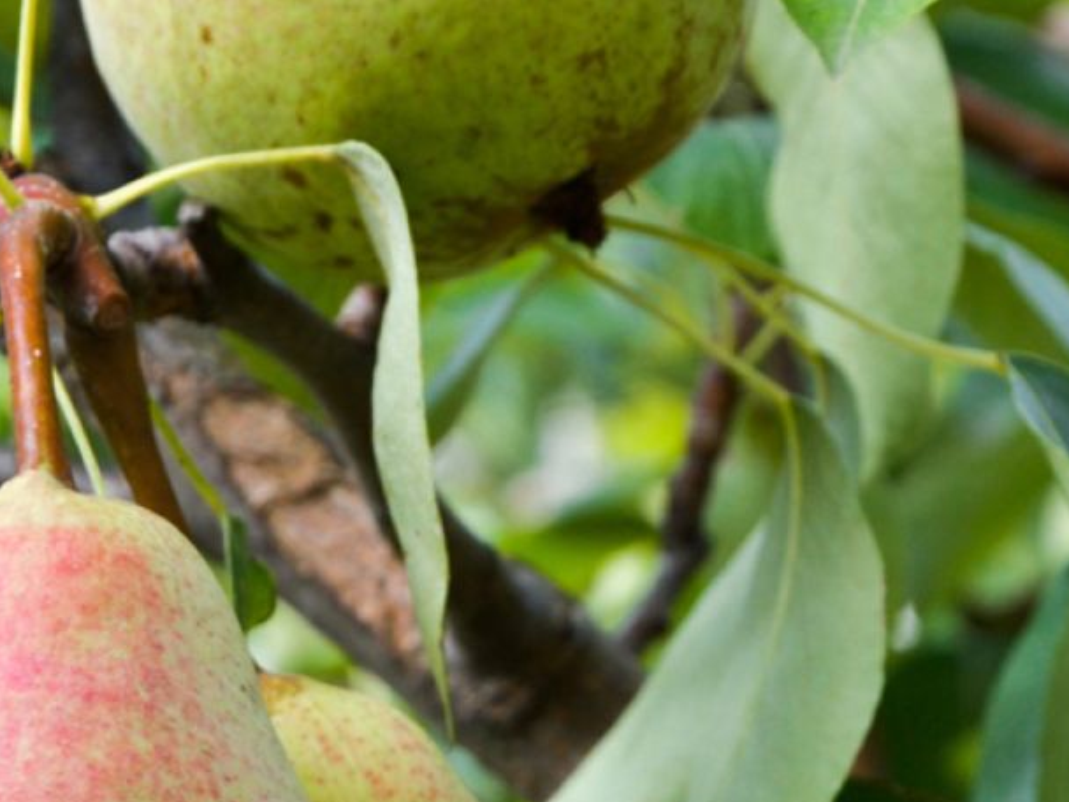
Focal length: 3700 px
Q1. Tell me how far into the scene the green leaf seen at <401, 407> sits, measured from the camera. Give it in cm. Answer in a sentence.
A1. The camera depth at the green leaf seen at <401, 407> is 39.0 cm.

